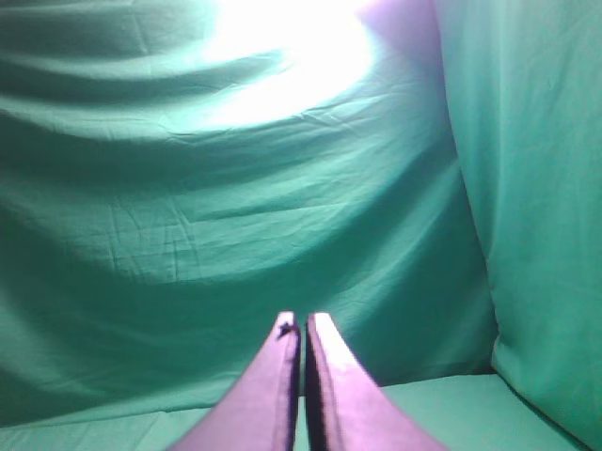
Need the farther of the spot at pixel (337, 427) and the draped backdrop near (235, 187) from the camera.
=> the draped backdrop near (235, 187)
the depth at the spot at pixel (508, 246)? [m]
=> 0.581 metres
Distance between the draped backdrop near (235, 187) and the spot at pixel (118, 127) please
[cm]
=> 18.1 centimetres
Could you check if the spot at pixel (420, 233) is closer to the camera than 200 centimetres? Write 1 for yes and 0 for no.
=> 1
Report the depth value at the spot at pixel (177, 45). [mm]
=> 653 millimetres
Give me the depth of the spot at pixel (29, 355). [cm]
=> 70.3 centimetres
